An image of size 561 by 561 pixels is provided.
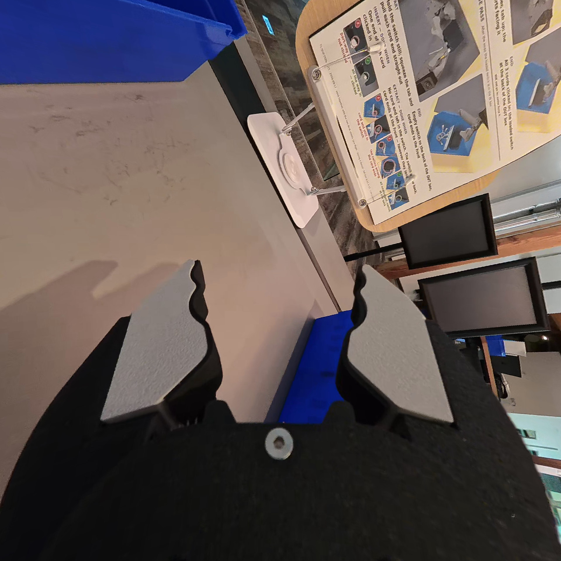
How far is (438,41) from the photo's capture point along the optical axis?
310mm

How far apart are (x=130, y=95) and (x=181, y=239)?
156 millimetres

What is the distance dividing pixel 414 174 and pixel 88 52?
1.379 ft

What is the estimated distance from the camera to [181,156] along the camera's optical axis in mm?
285

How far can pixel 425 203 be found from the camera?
0.409 meters

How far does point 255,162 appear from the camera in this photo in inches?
16.23

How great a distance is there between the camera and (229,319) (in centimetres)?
29.6

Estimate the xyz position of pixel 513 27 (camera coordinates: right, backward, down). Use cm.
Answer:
(30.1, -30.4, -32.7)

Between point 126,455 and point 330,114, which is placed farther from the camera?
point 330,114

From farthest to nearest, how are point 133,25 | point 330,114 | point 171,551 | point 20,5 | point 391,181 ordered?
1. point 391,181
2. point 330,114
3. point 133,25
4. point 20,5
5. point 171,551

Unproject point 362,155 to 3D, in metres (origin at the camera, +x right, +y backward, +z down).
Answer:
(0.130, -0.373, -0.198)

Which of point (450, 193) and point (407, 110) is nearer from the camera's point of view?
point (407, 110)

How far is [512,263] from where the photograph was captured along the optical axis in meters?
0.730

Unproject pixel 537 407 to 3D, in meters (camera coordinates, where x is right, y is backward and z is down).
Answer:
(5.262, -4.814, 2.591)

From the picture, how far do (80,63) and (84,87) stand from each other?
3.5 centimetres

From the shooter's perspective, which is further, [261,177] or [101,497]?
[261,177]

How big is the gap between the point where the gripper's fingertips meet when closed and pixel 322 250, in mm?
442

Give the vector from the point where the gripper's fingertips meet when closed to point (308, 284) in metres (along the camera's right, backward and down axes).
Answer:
(0.057, -0.337, 0.018)

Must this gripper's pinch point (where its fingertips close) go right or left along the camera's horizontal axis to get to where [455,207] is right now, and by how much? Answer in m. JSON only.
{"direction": "right", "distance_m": 0.678}

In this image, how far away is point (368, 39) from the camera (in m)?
0.312

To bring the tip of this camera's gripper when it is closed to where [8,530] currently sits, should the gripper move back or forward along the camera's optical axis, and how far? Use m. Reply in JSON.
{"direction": "back", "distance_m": 0.102}

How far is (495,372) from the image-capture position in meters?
2.352

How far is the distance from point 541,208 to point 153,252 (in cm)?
542.6

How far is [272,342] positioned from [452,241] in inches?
38.76

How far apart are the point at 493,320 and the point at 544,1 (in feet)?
2.647

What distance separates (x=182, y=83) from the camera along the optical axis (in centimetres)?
31.0

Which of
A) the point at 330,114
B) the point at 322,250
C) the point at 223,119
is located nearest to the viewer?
the point at 330,114
